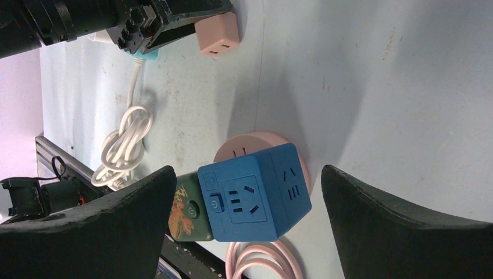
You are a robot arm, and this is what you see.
Q: To focus on the blue cube socket located at <256, 195> instead of the plug located at <216, 29>, should a photographer set the lens nearer or farther?
A: nearer
Q: Would the lens need a longer focus distance for the blue cube socket located at <256, 195> than for the plug located at <216, 29>?
A: no
